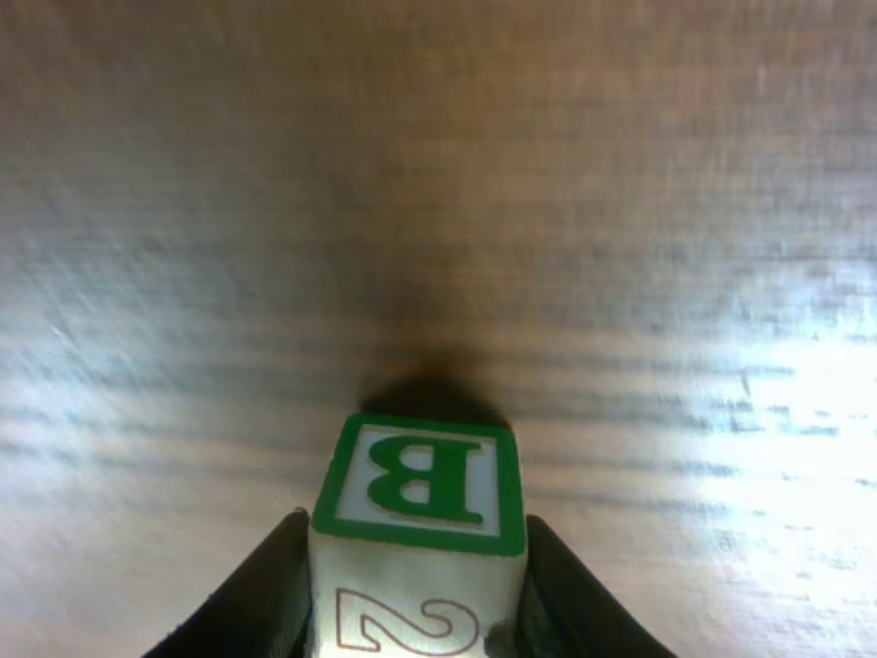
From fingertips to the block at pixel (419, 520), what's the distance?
1.6 centimeters

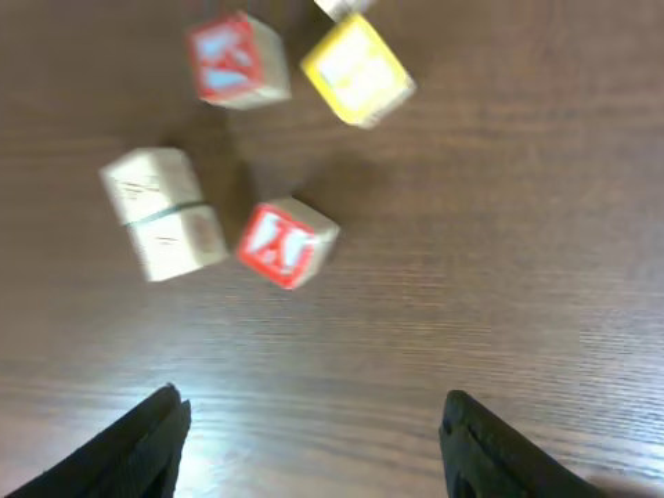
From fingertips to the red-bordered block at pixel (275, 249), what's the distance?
11.4 centimeters

